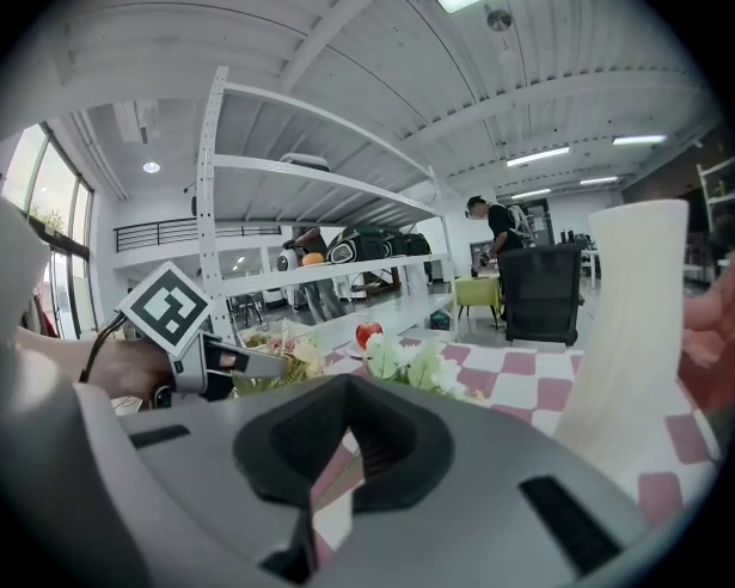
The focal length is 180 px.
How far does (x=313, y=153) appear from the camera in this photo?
1.007 meters

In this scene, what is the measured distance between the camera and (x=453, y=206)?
4499 mm

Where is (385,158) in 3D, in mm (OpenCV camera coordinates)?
(159, -1065, 1217)

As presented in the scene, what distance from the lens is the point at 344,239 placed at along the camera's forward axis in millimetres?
1014

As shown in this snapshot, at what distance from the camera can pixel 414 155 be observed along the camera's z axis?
102.25 inches

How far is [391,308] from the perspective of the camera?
1.563 meters

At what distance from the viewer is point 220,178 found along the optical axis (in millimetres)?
463

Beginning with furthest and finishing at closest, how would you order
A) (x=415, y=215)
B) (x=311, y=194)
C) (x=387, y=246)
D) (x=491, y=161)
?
(x=491, y=161)
(x=415, y=215)
(x=387, y=246)
(x=311, y=194)

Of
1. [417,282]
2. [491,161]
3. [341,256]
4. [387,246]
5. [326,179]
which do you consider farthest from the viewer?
[491,161]

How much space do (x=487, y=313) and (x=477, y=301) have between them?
0.807m

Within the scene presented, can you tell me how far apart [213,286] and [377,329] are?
18.91 inches

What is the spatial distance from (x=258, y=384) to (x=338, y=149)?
4.557 ft

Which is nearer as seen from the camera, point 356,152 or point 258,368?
point 258,368

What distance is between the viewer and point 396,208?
131.8cm

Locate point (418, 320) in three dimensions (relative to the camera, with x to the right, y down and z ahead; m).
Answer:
(0.351, 0.184, 1.211)

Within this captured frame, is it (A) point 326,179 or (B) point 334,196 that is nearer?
(A) point 326,179

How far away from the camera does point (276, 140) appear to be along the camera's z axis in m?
0.783

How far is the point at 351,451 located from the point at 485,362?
1.002ft

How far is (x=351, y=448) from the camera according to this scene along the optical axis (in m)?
0.200

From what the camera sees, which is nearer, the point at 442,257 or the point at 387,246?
the point at 387,246

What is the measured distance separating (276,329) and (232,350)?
0.740 metres

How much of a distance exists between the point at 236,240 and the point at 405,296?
6.145 metres

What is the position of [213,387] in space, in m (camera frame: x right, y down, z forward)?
(-0.182, 0.116, 0.159)
